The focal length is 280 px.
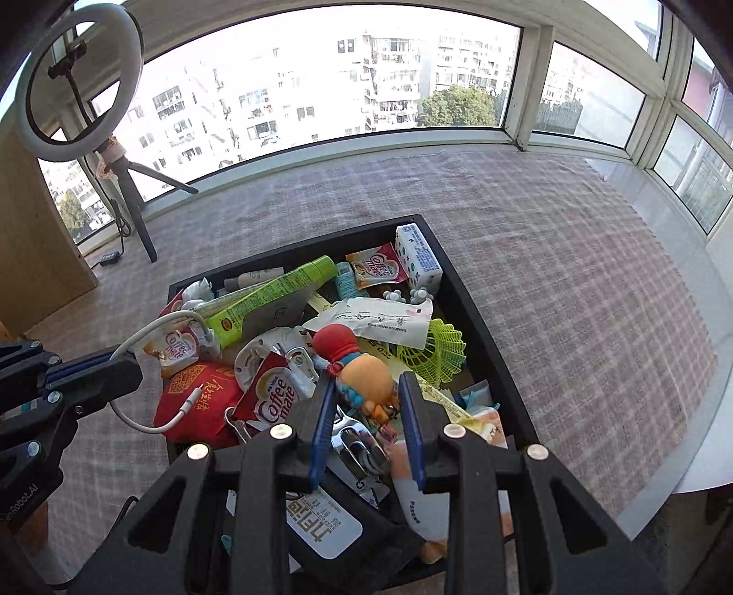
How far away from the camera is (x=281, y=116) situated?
41.0cm

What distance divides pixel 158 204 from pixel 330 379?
56.8 centimetres

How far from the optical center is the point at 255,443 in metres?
0.069

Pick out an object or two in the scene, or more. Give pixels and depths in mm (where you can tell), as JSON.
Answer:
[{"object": "tissue pack", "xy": [419, 256], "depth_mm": 274}, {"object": "black tripod", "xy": [128, 185]}, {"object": "black tray", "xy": [458, 284], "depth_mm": 265}, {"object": "white cable", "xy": [151, 327]}, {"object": "brown panel", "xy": [37, 238]}, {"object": "red packet", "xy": [200, 406], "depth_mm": 184}]

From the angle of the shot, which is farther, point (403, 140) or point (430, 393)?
point (403, 140)

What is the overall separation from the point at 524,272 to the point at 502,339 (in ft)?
0.357

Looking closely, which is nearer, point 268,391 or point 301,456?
point 301,456

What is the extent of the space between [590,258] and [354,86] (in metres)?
0.499

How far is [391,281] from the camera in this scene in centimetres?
30.0

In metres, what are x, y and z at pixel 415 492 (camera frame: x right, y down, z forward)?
(0.032, 0.123, 0.154)

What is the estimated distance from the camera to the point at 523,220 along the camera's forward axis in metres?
0.381

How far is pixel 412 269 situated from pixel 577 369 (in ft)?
0.751

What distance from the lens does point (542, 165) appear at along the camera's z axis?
480 millimetres

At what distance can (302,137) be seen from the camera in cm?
45.8

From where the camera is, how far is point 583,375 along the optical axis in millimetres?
251

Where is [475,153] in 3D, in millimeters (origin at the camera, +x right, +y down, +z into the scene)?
(220, -310, 486)

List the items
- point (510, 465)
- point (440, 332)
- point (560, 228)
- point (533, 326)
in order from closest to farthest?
point (510, 465) → point (440, 332) → point (533, 326) → point (560, 228)

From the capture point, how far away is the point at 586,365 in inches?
10.14
